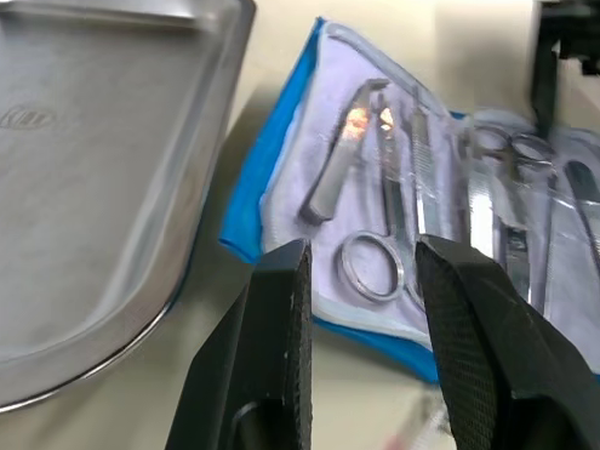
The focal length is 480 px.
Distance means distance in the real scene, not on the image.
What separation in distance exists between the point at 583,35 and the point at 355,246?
203 mm

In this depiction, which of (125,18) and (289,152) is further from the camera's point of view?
(125,18)

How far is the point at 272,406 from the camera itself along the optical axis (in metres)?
0.06

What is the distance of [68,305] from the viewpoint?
0.15 metres

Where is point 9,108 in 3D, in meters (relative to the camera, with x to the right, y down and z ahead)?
(-0.146, -0.059, 0.242)

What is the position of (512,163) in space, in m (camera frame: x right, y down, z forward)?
(0.098, -0.028, 0.214)

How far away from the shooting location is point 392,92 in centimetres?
21.7

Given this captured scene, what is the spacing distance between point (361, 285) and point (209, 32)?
23.3cm

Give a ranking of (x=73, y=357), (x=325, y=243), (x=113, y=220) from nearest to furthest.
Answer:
(x=73, y=357) < (x=325, y=243) < (x=113, y=220)

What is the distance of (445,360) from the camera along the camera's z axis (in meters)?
0.08

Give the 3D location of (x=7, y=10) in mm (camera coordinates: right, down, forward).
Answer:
(-200, -147, 325)

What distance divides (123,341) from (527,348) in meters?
0.10

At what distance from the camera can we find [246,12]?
293 millimetres

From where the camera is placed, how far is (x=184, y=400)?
63 mm

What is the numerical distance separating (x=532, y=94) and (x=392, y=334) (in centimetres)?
17.7

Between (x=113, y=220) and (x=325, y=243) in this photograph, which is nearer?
(x=325, y=243)

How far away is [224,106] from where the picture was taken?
0.20 m

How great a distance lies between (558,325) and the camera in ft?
0.50

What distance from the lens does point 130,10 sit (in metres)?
0.33

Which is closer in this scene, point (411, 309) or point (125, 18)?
point (411, 309)

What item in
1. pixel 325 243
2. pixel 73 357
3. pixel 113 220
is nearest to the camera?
pixel 73 357

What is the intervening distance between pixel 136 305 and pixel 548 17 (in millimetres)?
258

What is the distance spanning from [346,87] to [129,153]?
10.0 centimetres
